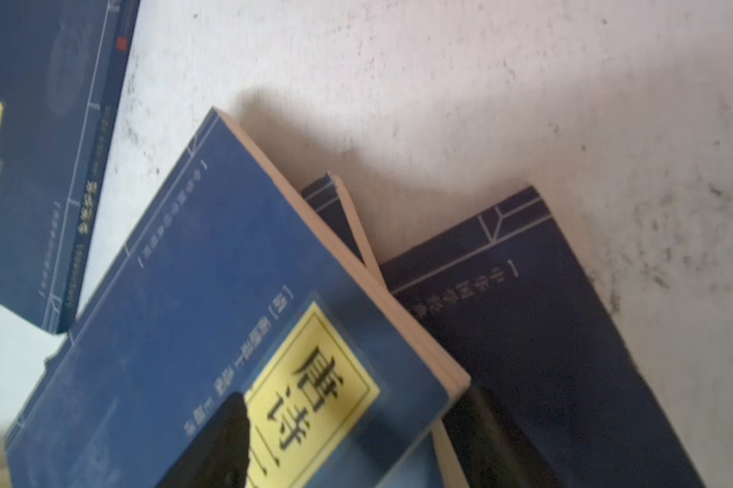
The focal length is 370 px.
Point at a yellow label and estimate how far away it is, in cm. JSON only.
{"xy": [314, 390], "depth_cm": 9.9}
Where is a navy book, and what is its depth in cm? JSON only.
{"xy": [3, 228], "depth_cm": 22.8}
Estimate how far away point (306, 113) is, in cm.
15.6
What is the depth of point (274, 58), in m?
0.17
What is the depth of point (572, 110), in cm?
11.7
